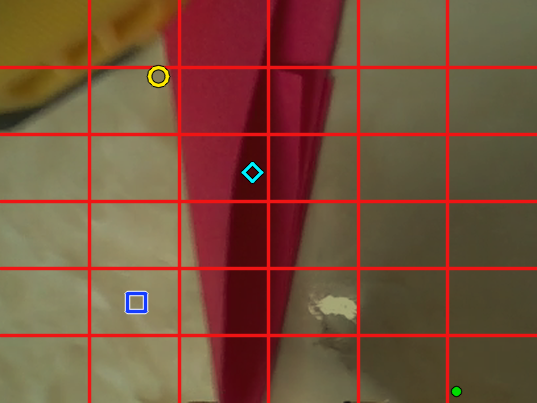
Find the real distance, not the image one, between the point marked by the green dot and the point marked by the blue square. Around 8.8 centimetres, point to point.
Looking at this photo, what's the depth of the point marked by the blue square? 14.3 centimetres from the camera.
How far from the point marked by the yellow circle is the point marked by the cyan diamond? Estimated: 3.6 centimetres.
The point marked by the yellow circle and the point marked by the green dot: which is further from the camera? The point marked by the yellow circle, I'd say.
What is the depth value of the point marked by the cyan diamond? I'd estimate 10.9 centimetres.
